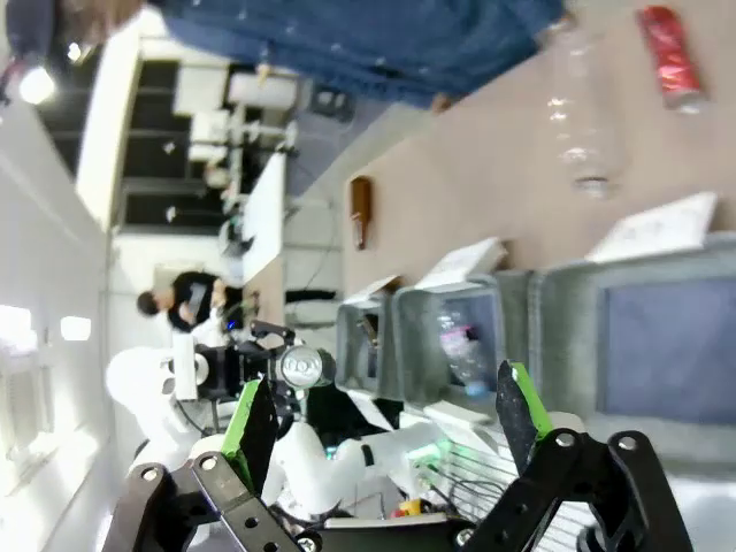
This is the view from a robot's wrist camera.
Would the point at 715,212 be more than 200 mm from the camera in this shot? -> yes
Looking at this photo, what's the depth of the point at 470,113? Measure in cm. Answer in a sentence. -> The point at 470,113 sits 71.5 cm from the camera.
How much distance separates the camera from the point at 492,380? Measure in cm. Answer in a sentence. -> Seen from the camera, the point at 492,380 lies at a depth of 65.6 cm.
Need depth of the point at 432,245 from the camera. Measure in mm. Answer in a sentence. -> The point at 432,245 appears at a camera distance of 838 mm.
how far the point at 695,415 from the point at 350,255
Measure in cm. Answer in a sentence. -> The distance from the point at 695,415 to the point at 350,255 is 100.1 cm.
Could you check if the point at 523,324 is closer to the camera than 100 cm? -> yes
